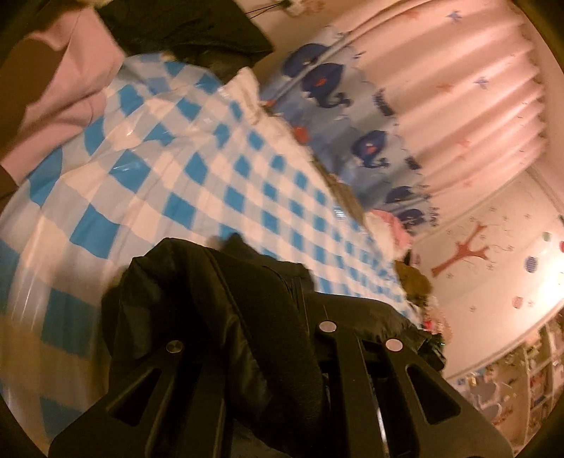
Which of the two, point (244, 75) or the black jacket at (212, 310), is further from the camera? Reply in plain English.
It's point (244, 75).
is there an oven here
no
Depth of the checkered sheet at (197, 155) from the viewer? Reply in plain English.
Somewhere near 41.3 cm.
